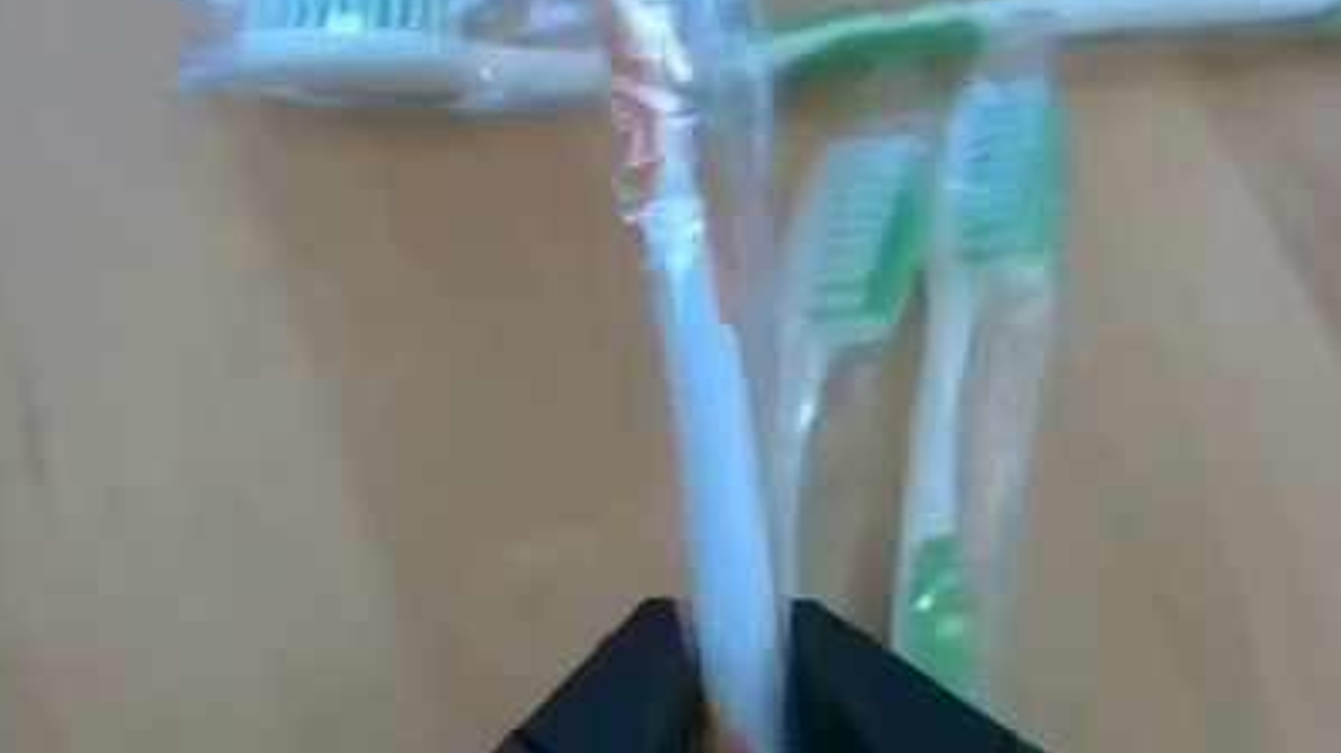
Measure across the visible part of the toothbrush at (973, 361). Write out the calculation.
Real span ≈ 1.8 cm
Edges: (922, 356), (1043, 370)
Span in pixels = √((1043 - 922)² + (370 - 356)²) = 122 px
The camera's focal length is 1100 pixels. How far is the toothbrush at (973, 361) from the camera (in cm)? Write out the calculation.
Distance from the camera = focal length × real span / span in pixels = 1100 × 1.8 / 122 = 16.2 cm
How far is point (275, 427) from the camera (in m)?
0.142
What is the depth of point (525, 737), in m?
0.074
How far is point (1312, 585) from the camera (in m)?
0.151
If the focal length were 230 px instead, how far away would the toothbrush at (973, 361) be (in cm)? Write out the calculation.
Distance from the camera = focal length × real span / span in pixels = 230 × 1.8 / 122 = 3.4 cm
